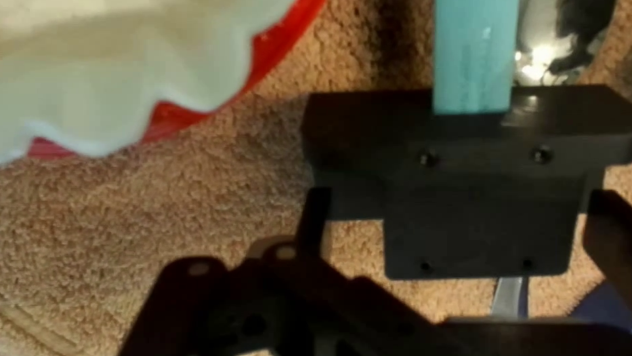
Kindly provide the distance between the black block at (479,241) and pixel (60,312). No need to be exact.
16 centimeters
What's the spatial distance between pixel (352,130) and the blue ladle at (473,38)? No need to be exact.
4 centimeters
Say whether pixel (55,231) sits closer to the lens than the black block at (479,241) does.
No
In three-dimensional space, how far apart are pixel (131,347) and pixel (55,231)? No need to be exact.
11 centimeters
